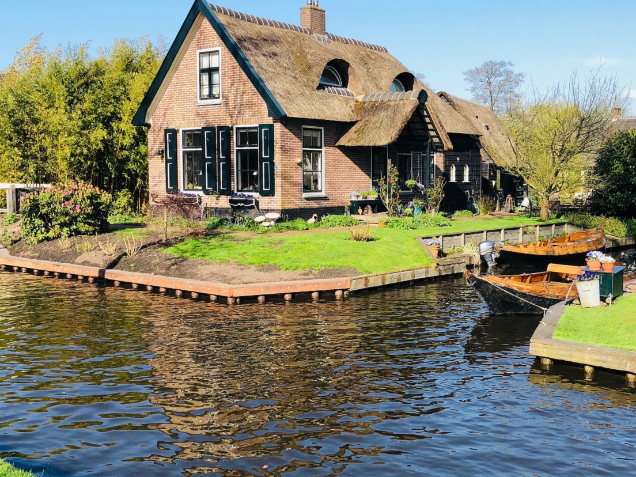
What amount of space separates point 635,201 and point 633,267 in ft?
47.5

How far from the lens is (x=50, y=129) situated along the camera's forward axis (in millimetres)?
31236

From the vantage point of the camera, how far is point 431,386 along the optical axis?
11.3 m

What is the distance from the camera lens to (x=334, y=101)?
92.4ft

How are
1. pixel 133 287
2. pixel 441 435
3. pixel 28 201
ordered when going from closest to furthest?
1. pixel 441 435
2. pixel 133 287
3. pixel 28 201

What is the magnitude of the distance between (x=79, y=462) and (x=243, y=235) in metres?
15.0

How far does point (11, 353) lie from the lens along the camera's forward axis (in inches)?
526

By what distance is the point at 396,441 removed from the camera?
29.6ft

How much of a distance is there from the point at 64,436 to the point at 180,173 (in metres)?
21.2

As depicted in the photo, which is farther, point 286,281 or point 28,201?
point 28,201

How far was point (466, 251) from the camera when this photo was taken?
2378 centimetres

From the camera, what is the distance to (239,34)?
27.3 m

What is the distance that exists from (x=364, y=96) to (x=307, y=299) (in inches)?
535

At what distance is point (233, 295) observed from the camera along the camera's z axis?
58.5ft

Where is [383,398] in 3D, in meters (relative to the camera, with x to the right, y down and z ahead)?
(1.01, 2.43, 10.66)

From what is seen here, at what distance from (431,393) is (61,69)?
2665cm

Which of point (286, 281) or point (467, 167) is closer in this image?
point (286, 281)

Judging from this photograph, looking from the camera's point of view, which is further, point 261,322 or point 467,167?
point 467,167

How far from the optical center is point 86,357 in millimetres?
13070

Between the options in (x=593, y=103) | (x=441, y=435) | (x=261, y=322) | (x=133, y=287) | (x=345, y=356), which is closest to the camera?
(x=441, y=435)

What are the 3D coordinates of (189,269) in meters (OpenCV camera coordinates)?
(-3.52, 0.84, 19.69)

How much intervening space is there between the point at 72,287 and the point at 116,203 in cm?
1313

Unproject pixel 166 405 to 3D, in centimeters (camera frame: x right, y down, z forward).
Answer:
(-219, 244, 1048)
